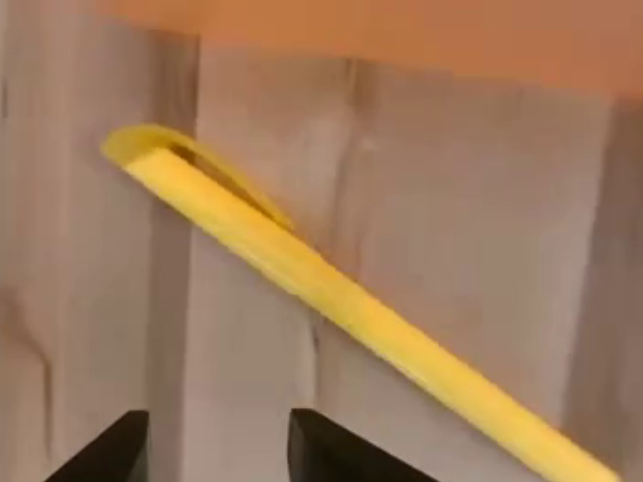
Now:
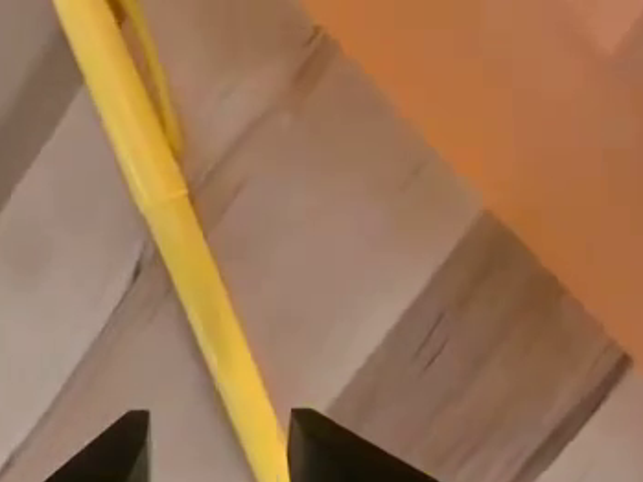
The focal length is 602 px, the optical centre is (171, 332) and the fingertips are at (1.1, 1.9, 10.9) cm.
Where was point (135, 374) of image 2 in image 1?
[362, 426]
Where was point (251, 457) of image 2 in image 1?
[516, 451]
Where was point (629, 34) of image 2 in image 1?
out of view
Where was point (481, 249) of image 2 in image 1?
[640, 133]
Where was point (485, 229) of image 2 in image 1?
[630, 112]
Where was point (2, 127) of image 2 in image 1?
[153, 291]
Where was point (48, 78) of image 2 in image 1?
[166, 234]
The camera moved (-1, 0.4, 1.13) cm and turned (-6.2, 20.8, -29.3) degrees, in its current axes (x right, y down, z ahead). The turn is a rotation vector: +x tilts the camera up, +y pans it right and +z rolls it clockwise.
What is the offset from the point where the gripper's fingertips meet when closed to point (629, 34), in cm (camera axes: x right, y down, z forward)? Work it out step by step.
In image 1: out of view, so can't triangulate
Depth ≈ 11.8 cm
Right of the camera ≈ 9.1 cm
Down from the camera ≈ -6.0 cm
From the fingertips = (right, down, depth) - fingertips = (9.1, -6.0, 11.8) - (1.1, 1.9, 10.9) = (8.0, -7.9, 0.9) cm
Between the fingers? no
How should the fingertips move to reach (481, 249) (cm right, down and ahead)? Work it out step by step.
In image 1: (640, 133)
Lens distortion: small
Corrected for the turn = (640, 133) rotated by (6.2, -20.8, 29.3) degrees = (411, 272)
Disparity in x = 411 - 481 = -70 px
Pixels from centre = 411 - 171 = 240 px
Depth = (focal length × move right - pixels from centre × move ahead) / disparity = (602 × (-1) - 240 × 1.13) / (-70) = (-602 - 271.2) / (-70) = -873.2 / (-70) = 12.5 cm
Right of the camera = (x - centre x) × depth / focal length = (481 - 171) × 12.5 / 602 = 6.4 cm
Down from the camera = (y - centre y) × depth / focal length = (249 - 332) × 12.5 / 602 = -1.7 cm
From the fingertips = (right, down, depth) - fingertips = (6.4, -1.7, 12.5) - (1.1, 1.9, 10.9) = (5.3, -3.6, 1.6) cm
Between the fingers? no
